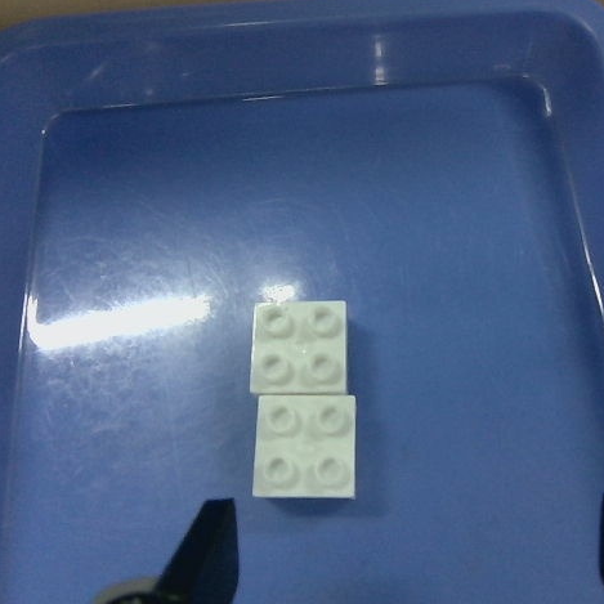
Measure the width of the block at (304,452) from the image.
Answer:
roughly 3.1 centimetres
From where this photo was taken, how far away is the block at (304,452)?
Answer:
roughly 19.0 centimetres
